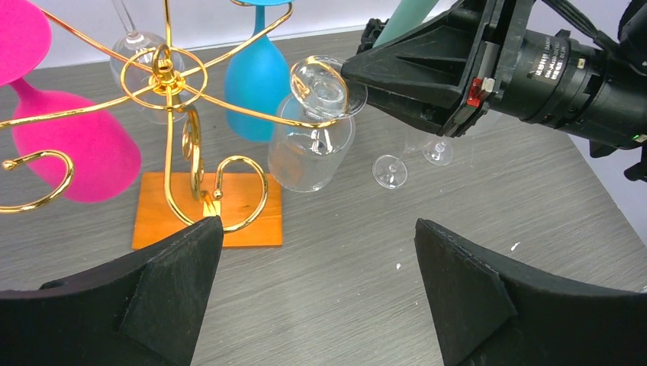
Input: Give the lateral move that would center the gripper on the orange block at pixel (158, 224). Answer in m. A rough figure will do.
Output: 0.24m left
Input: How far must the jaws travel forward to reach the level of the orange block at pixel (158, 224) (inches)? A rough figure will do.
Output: 7in
